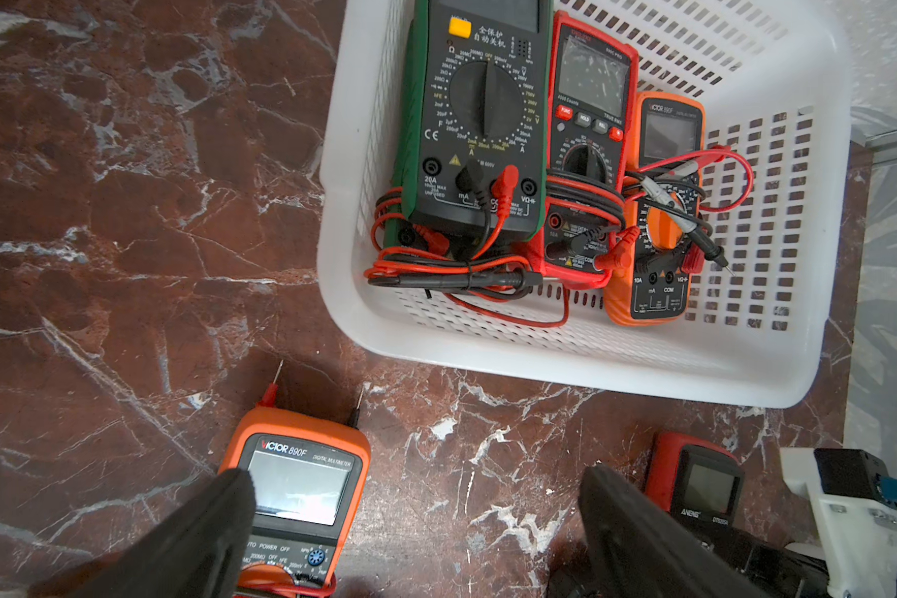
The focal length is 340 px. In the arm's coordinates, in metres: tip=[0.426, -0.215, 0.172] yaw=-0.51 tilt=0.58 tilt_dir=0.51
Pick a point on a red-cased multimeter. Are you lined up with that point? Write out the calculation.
Red-cased multimeter: at (694, 484)
Spot straight below the gripper: (345, 371)
Gap right in the picture ≈ 0.310 m
Gap up in the picture ≈ -0.113 m
Picture right, in the arm's axes = (cos(yaw), sin(yaw)) = (cos(-0.51), sin(-0.51)) = (0.873, -0.488)
Picture up, in the arm's axes = (-sin(yaw), cos(yaw)) = (0.488, 0.873)
Move = gap right * picture right + gap up * picture up = 0.310 * (0.873, -0.488) + (-0.113) * (0.488, 0.873) = (0.215, -0.250) m
New position = tip + move = (0.426, -0.215) + (0.215, -0.250) = (0.641, -0.465) m
Distance to move = sqrt(0.215^2 + (-0.250)^2) = 0.330 m
Lined up (within 0.02 m)? 0.330 >= 0.02, so no
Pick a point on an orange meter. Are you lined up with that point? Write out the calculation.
Orange meter: at (304, 457)
Spot straight below the gripper: (345, 371)
Gap right in the picture ≈ -0.028 m
Gap up in the picture ≈ -0.036 m
Picture right, in the arm's axes = (cos(yaw), sin(yaw)) = (cos(-0.51), sin(-0.51)) = (0.873, -0.488)
Picture up, in the arm's axes = (-sin(yaw), cos(yaw)) = (0.488, 0.873)
Move = gap right * picture right + gap up * picture up = -0.028 * (0.873, -0.488) + (-0.036) * (0.488, 0.873) = (-0.042, -0.018) m
New position = tip + move = (0.426, -0.215) + (-0.042, -0.018) = (0.384, -0.233) m
Distance to move = sqrt((-0.042)^2 + (-0.018)^2) = 0.046 m
Lined up (within 0.02 m)? 0.046 >= 0.02, so no
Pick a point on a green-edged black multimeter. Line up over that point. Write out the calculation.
Green-edged black multimeter: at (477, 63)
Spot straight below the gripper: (345, 371)
Gap right in the picture ≈ 0.065 m
Gap up in the picture ≈ 0.174 m
Picture right, in the arm's axes = (cos(yaw), sin(yaw)) = (cos(-0.51), sin(-0.51)) = (0.873, -0.488)
Picture up, in the arm's axes = (-sin(yaw), cos(yaw)) = (0.488, 0.873)
Move = gap right * picture right + gap up * picture up = 0.065 * (0.873, -0.488) + 0.174 * (0.488, 0.873) = (0.142, 0.120) m
New position = tip + move = (0.426, -0.215) + (0.142, 0.120) = (0.568, -0.095) m
Distance to move = sqrt(0.142^2 + 0.120^2) = 0.186 m
Lined up to begin with (within 0.02 m)? 0.186 >= 0.02, so no
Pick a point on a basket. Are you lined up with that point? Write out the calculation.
Basket: at (744, 48)
Spot straight below the gripper: (345, 371)
Gap right in the picture ≈ 0.289 m
Gap up in the picture ≈ 0.223 m
Picture right, in the arm's axes = (cos(yaw), sin(yaw)) = (cos(-0.51), sin(-0.51)) = (0.873, -0.488)
Picture up, in the arm's axes = (-sin(yaw), cos(yaw)) = (0.488, 0.873)
Move = gap right * picture right + gap up * picture up = 0.289 * (0.873, -0.488) + 0.223 * (0.488, 0.873) = (0.361, 0.054) m
New position = tip + move = (0.426, -0.215) + (0.361, 0.054) = (0.787, -0.161) m
Distance to move = sqrt(0.361^2 + 0.054^2) = 0.365 m
Lined up (within 0.02 m)? 0.365 >= 0.02, so no
